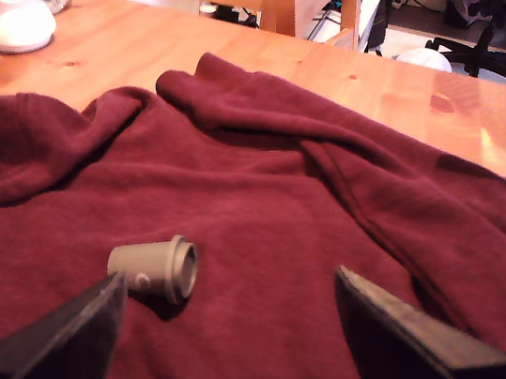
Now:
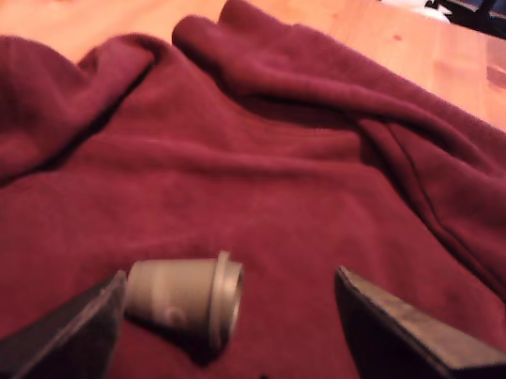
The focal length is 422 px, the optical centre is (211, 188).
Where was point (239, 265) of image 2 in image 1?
[189, 244]
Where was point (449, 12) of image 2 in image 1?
[448, 50]
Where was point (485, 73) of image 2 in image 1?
[429, 101]
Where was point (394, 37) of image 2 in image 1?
[350, 76]
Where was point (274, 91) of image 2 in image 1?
[234, 123]
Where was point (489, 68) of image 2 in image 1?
[433, 96]
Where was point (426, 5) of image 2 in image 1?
[426, 45]
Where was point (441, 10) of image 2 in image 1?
[440, 49]
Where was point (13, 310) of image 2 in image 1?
[28, 284]
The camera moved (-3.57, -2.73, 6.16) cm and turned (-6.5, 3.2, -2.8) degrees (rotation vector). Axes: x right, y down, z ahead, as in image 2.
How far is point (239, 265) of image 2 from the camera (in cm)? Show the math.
In image 1: (189, 244)
Lens distortion: small
With the camera's turn undone = (189, 244) rotated by (6.5, -3.2, 2.8) degrees = (164, 194)
Parallax in x = 164 - 239 = -75 px
Pixels from centre = 164 - 211 = -47 px
Depth = (focal length × move right - pixels from centre × move ahead) / parallax = (422 × (-3.57) - (-47) × 6.16) / (-75) = (-1506.54 - (-289.52)) / (-75) = -1217.02 / (-75) = 16.2 cm
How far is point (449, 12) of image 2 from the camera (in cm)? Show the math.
In image 1: (448, 50)
Lens distortion: small
With the camera's turn undone = (448, 50) rotated by (6.5, -3.2, 2.8) degrees = (435, 11)
Parallax in x = 435 - 449 = -14 px
Pixels from centre = 435 - 211 = 224 px
Depth = (focal length × move right - pixels from centre × move ahead) / parallax = (422 × (-3.57) - 224 × 6.16) / (-14) = (-1506.54 - 1379.84) / (-14) = -2886.38 / (-14) = 206.2 cm
